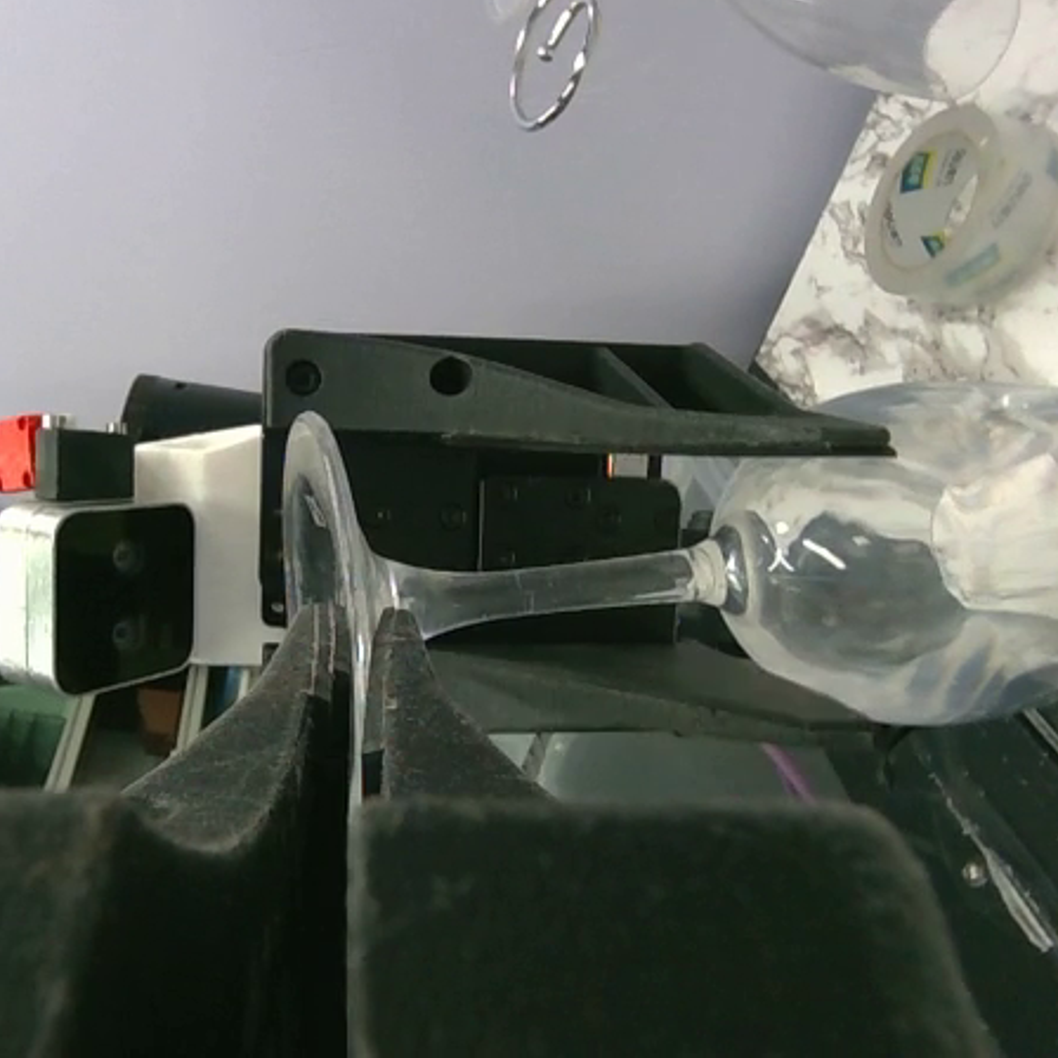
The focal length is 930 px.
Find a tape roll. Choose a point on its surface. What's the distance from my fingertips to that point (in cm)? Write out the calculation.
Where the fingertips would meet: at (365, 619), depth ≈ 14.9 cm
Tape roll: at (969, 201), depth ≈ 51.5 cm
Forward = object depth - fingertip depth = 51.5 - 14.9 = 36.6 cm
Right of the fingertips ≈ 32.6 cm
Down from the fingertips ≈ -18.6 cm
Total distance = √(forward² + right² + down²) = √(36.6² + 32.6² + (-18.6)²) = 52.4 cm
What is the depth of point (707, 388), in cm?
20.5
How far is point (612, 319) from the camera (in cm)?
81.0
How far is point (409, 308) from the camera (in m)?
0.79
